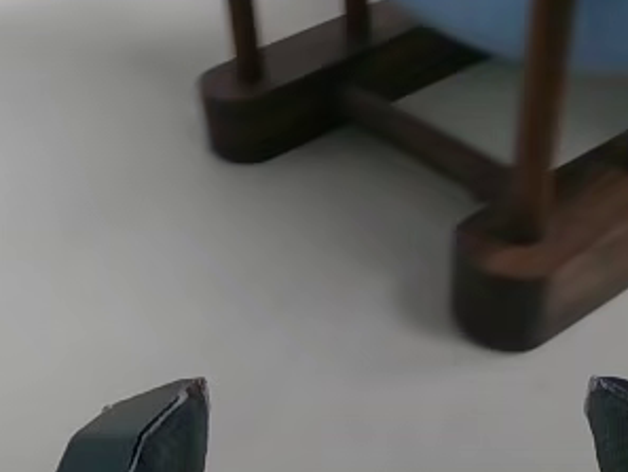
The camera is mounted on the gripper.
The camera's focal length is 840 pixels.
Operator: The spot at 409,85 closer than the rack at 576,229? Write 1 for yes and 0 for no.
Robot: 0
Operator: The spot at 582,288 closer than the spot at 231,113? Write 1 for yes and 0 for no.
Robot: 1
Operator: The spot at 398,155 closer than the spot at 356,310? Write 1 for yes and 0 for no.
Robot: 0
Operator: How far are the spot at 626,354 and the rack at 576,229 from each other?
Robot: Roughly 2.7cm.
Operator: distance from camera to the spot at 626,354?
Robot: Depth: 16.3cm.
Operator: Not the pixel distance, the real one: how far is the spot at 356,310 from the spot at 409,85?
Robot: 9.2cm
